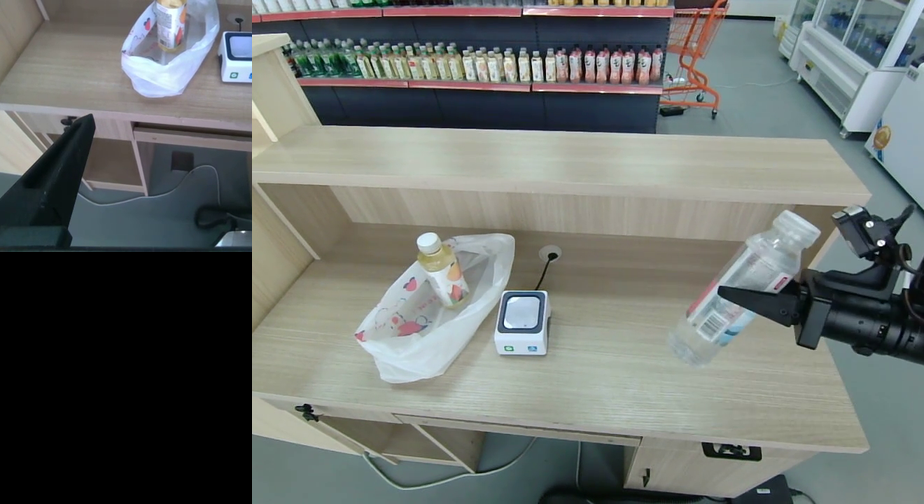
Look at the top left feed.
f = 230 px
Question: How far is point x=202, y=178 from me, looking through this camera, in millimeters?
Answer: about 1137 millimeters

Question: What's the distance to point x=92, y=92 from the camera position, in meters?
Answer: about 0.570 meters

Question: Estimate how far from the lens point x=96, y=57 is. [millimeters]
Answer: about 642 millimeters

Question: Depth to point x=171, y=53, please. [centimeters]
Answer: about 61.7 centimeters

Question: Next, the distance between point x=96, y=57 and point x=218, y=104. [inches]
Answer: about 13.5 inches

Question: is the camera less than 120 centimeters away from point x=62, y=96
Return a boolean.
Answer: true

